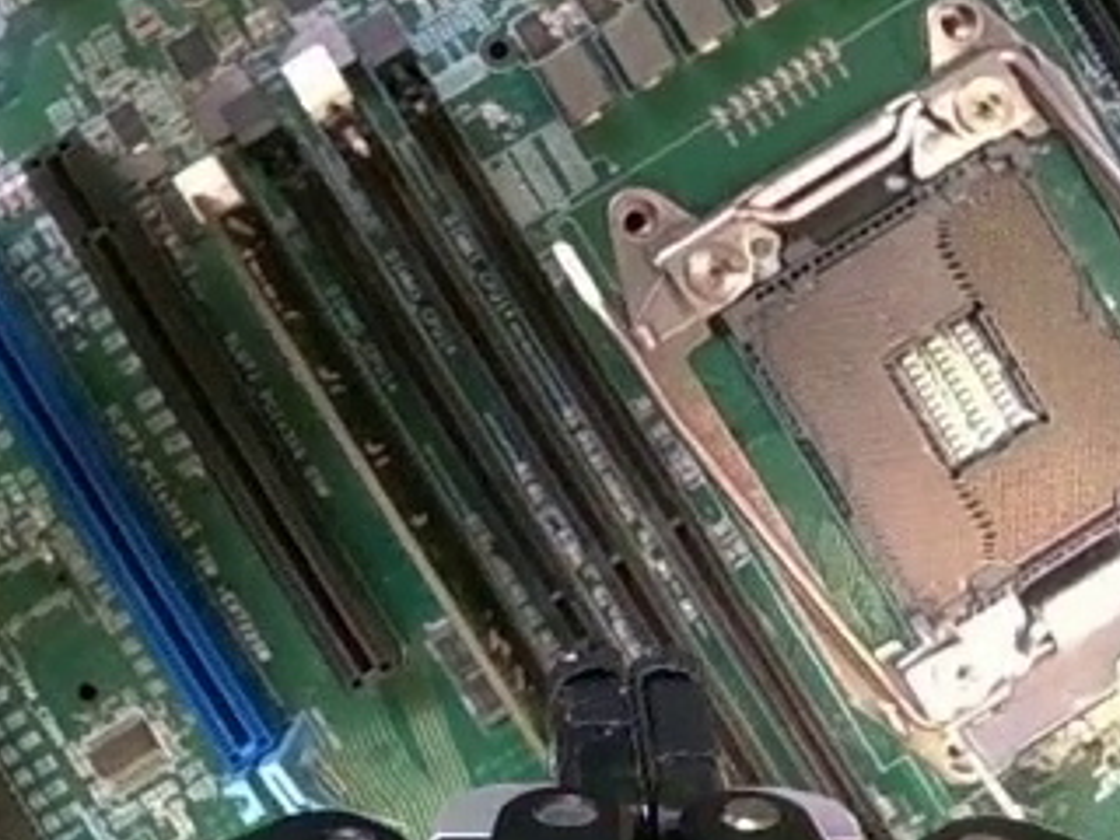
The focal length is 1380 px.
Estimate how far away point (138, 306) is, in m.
0.195
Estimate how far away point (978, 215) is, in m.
0.204
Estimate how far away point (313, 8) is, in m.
0.205
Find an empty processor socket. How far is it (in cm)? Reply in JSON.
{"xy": [946, 376], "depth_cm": 20.5}
